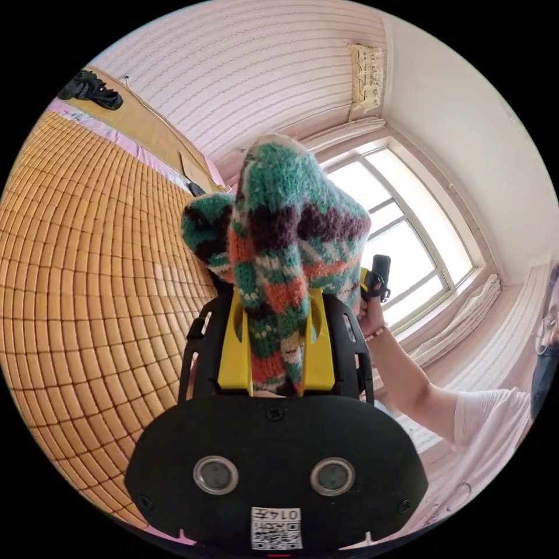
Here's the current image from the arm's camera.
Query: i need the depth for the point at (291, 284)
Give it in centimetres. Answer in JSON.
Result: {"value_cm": 7.8}
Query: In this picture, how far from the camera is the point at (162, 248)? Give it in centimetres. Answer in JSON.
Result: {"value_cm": 30.8}
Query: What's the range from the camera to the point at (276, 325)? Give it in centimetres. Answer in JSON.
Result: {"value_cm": 8.5}
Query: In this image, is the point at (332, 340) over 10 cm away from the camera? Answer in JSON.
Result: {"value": false}
